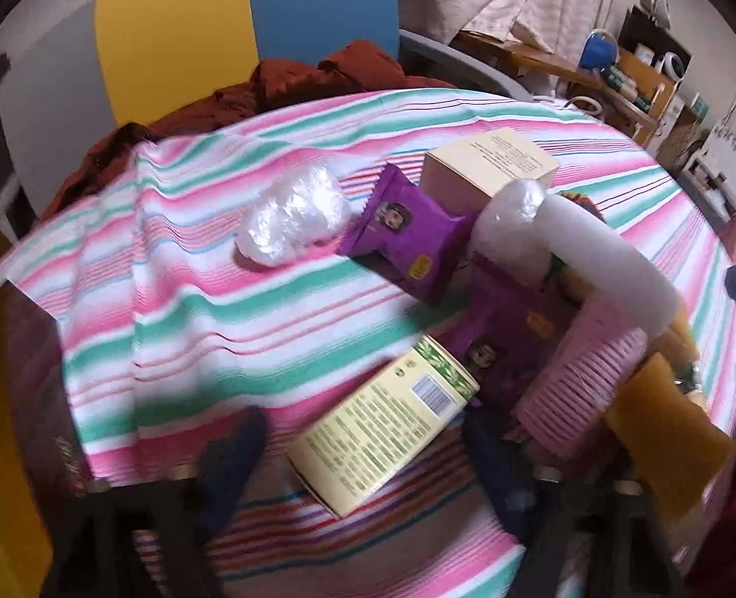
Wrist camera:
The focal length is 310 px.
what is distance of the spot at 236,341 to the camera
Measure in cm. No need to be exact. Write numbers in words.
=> Fourteen centimetres
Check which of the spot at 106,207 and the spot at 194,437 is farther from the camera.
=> The spot at 106,207
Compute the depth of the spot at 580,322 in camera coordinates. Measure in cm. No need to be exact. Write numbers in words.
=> Ten centimetres
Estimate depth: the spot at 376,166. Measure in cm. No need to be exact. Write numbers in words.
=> Twenty-two centimetres
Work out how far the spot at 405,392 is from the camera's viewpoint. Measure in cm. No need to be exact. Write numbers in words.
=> Eleven centimetres
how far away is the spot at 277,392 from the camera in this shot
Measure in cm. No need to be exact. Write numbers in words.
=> Thirteen centimetres
